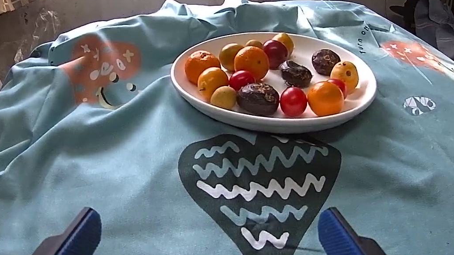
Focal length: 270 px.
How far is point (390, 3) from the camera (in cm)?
105.1
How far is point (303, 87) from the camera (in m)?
0.319
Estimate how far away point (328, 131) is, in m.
0.255
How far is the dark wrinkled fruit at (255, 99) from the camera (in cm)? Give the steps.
Actual size ≈ 4.2 cm
Endpoints: (237, 99), (279, 99)
Size in pixels = 279 − 237 = 42 px
Distance = focal length × actual size / size in pixels = 270 × 4.2 / 42 = 27.0 cm
